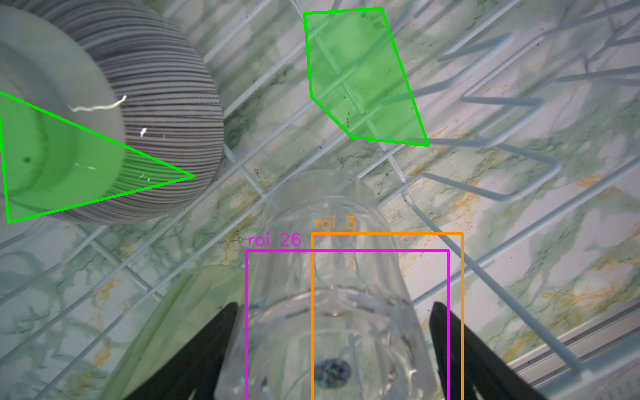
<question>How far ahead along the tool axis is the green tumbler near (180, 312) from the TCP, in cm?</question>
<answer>Approximately 2.0 centimetres.</answer>
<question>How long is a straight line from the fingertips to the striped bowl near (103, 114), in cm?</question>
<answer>Approximately 11.5 centimetres.</answer>
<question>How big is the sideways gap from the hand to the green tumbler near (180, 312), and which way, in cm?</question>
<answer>8.3 centimetres left.</answer>
